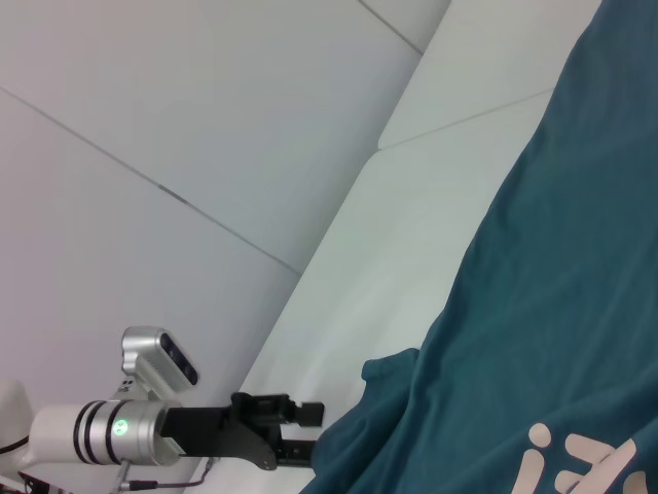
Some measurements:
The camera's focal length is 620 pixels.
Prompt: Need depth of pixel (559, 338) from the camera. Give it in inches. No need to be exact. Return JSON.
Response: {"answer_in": 15}

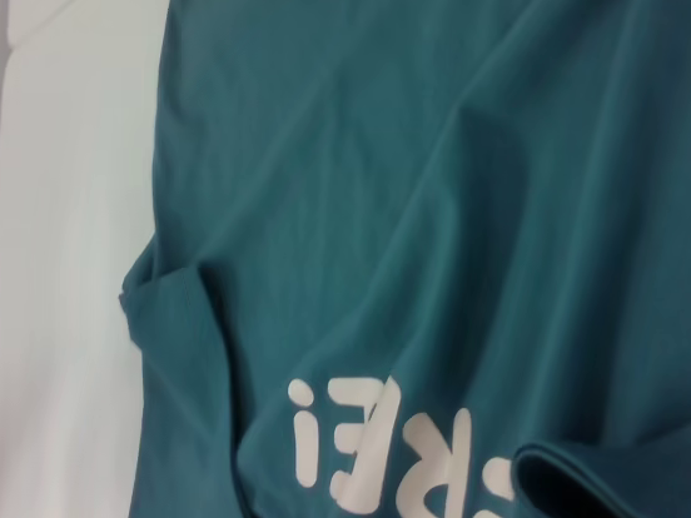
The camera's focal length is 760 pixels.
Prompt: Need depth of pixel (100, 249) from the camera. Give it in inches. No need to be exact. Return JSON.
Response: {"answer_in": 23}

